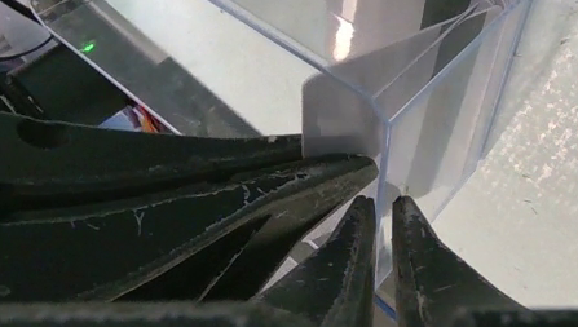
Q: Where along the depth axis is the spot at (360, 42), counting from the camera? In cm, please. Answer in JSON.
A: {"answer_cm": 19.9}
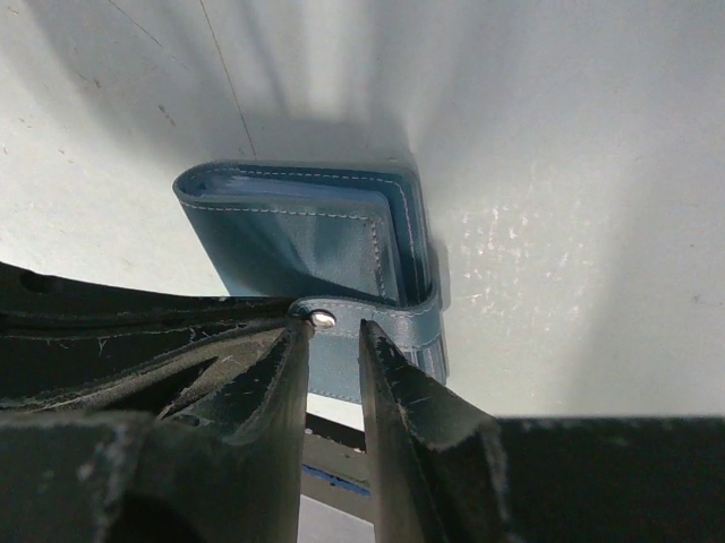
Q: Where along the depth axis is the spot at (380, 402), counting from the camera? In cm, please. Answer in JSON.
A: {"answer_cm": 8.8}
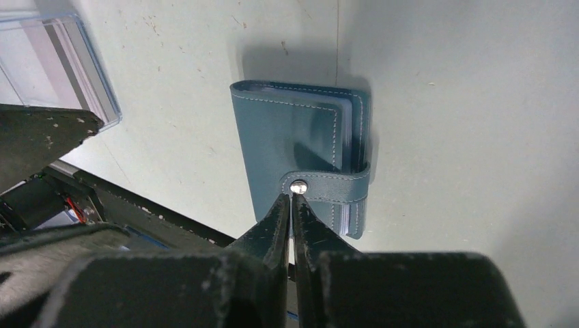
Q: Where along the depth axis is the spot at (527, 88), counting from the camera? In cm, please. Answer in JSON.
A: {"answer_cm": 11.4}
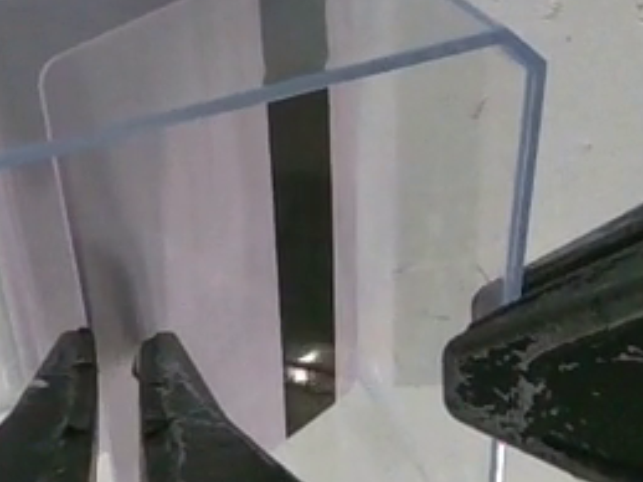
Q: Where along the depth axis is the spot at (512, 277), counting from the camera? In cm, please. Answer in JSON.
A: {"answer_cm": 13.8}
